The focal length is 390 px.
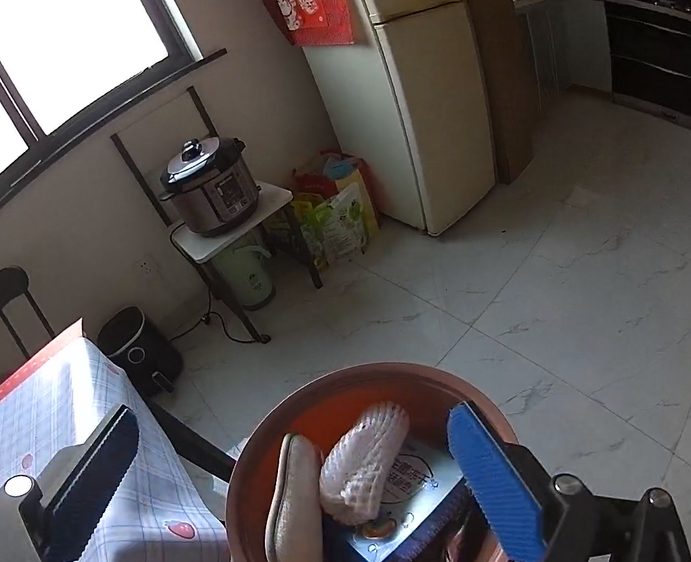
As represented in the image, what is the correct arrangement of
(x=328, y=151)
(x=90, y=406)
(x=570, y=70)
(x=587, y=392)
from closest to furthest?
(x=90, y=406)
(x=587, y=392)
(x=328, y=151)
(x=570, y=70)

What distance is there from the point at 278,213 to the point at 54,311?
38.05 inches

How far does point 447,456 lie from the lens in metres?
0.35

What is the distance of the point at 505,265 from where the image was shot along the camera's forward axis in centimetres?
133.4

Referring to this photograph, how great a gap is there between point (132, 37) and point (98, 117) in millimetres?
370

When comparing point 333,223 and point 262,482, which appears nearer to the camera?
point 262,482

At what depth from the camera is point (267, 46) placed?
133.4 cm

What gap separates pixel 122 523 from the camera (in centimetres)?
23.5

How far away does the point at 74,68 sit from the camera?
1.01 meters

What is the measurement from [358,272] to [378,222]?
30.2 centimetres

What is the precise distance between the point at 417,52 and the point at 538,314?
91.8 cm

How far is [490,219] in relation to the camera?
60.16 inches

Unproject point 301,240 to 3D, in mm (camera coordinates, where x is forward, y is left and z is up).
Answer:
(1377, 157, 144)

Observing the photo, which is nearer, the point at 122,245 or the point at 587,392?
the point at 587,392

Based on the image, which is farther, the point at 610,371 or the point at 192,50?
the point at 192,50

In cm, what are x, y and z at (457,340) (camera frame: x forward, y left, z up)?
(117.6, -35.6, -18.3)

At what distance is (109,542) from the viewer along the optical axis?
213mm

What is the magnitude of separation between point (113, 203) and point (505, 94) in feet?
5.31

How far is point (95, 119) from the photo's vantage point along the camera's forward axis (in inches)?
44.04

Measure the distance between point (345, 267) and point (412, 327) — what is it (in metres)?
0.42

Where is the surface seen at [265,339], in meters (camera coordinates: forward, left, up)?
(1.379, 0.292, -0.215)

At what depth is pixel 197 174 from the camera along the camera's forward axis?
102.3cm

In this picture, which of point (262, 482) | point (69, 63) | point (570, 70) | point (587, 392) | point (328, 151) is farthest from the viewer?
point (570, 70)
